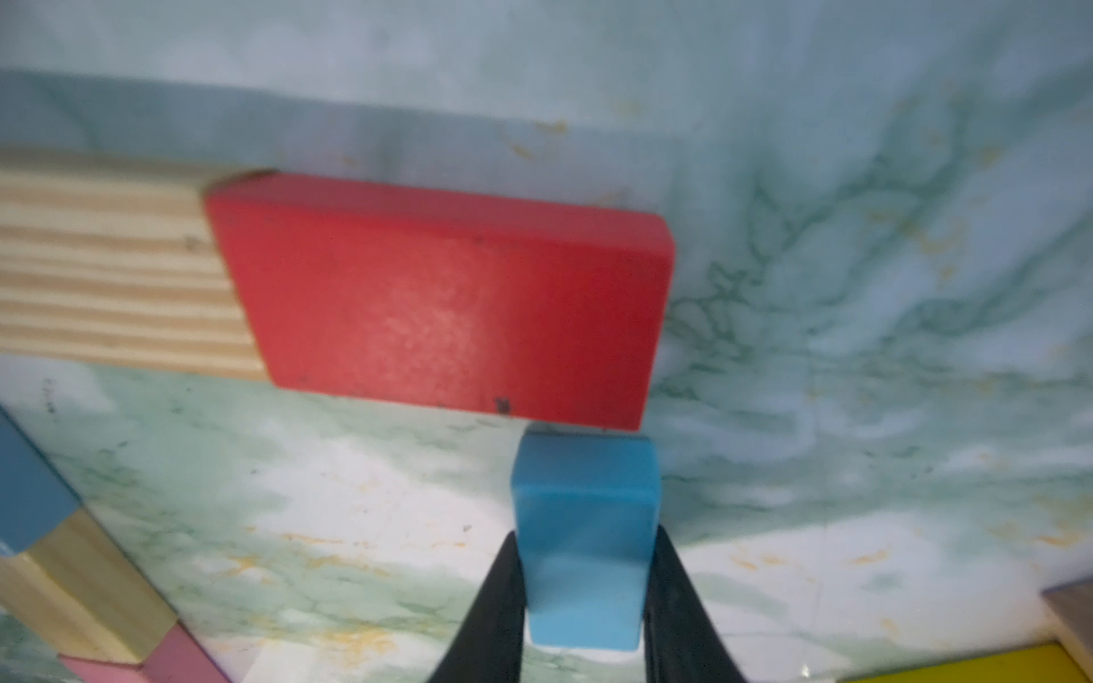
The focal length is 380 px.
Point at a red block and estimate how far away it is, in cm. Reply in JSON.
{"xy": [427, 297], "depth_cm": 5.4}
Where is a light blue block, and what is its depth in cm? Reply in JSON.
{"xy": [586, 482], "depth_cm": 7.2}
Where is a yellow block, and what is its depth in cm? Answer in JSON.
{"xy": [115, 624], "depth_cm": 12.1}
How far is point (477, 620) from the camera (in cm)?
6.5
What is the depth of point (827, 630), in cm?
11.2
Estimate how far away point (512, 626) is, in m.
0.073
